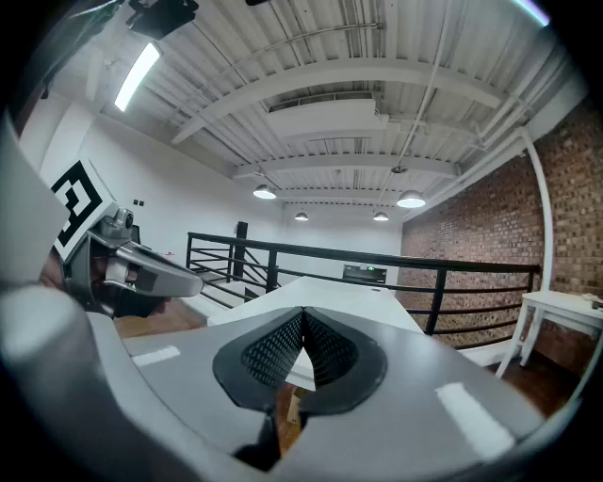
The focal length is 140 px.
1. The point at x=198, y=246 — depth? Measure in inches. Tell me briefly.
The distance between the lens and the point at x=198, y=246 is 119.0 in.
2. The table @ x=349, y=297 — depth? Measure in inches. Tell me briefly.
The distance between the lens and the table @ x=349, y=297 is 26.3 in.
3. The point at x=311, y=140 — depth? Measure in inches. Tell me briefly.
The distance between the lens and the point at x=311, y=140 is 82.5 in.
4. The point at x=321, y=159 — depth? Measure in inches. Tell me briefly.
The distance between the lens and the point at x=321, y=159 is 116.0 in.
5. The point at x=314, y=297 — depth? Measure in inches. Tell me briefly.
The distance between the lens and the point at x=314, y=297 is 25.1 in.
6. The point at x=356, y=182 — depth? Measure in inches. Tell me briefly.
The distance between the lens and the point at x=356, y=182 is 160.9 in.
